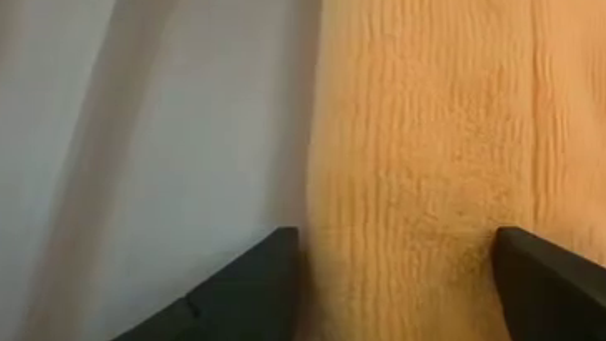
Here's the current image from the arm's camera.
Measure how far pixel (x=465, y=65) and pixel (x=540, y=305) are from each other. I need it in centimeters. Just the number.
5.3
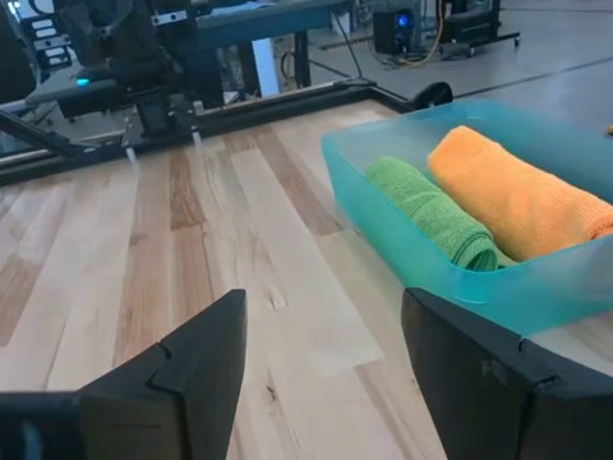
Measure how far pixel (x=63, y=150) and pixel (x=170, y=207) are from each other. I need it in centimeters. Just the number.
31.0
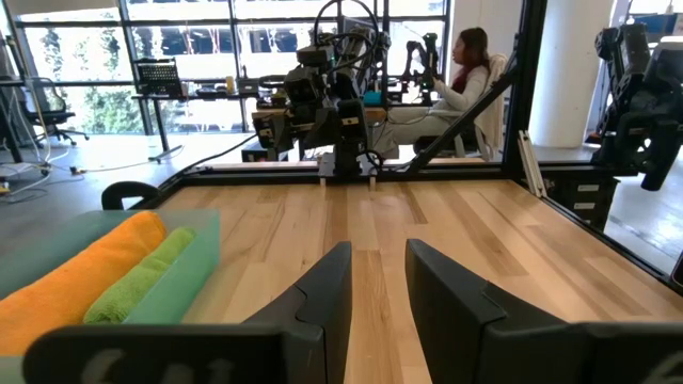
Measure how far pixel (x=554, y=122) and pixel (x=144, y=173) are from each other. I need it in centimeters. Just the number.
374.4
